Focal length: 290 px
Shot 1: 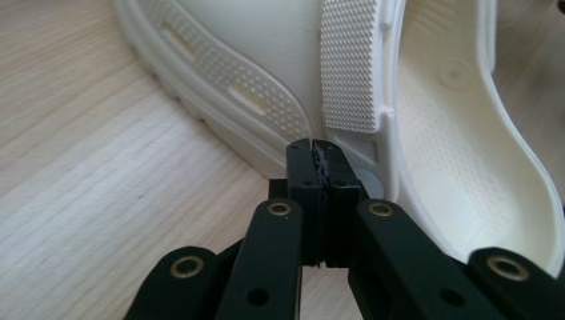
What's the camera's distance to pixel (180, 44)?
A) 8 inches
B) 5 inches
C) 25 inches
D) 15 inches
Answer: B
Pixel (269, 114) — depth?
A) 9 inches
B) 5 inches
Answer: B
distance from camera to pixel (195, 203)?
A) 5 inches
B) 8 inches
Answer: A
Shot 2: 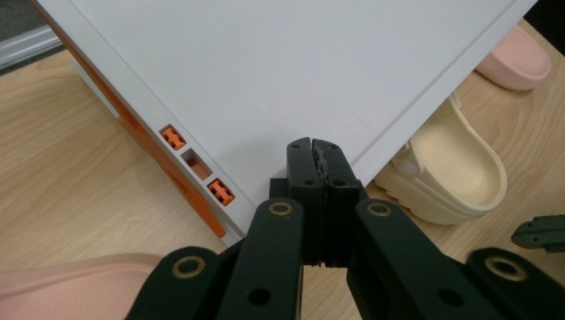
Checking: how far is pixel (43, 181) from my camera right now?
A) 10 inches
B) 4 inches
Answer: A
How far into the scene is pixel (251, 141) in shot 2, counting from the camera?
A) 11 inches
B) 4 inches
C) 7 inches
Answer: B
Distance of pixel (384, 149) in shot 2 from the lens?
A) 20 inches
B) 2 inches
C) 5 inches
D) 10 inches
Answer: C
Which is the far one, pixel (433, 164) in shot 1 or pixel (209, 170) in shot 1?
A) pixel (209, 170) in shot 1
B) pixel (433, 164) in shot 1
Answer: B
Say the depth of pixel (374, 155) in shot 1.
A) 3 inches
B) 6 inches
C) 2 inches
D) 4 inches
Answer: D
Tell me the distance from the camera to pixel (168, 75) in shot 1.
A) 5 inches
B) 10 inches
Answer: A
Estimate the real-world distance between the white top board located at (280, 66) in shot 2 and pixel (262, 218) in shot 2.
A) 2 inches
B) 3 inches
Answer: B
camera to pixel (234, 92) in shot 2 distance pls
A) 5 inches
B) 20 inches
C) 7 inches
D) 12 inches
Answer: A
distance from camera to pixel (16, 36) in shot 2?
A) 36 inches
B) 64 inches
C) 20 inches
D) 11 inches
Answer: A
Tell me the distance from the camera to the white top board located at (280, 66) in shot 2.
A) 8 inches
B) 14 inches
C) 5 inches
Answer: C
